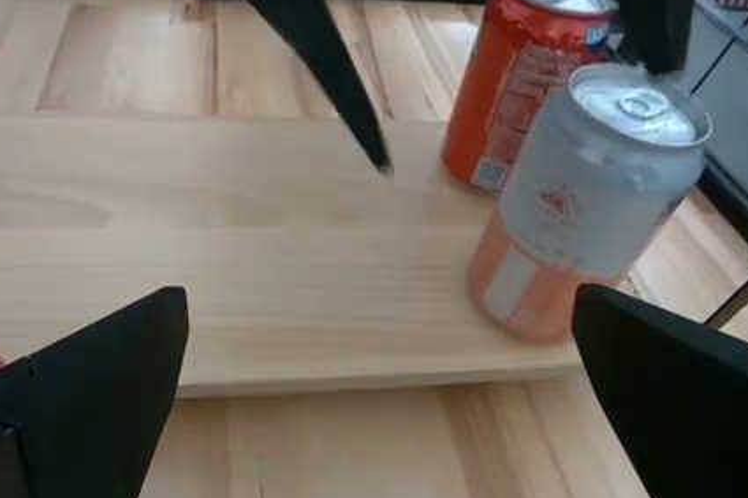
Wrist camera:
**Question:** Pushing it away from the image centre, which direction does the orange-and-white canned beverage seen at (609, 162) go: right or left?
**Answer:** right

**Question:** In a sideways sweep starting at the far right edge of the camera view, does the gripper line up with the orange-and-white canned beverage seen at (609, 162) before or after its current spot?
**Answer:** before

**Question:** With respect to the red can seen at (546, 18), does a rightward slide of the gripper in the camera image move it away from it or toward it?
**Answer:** toward it

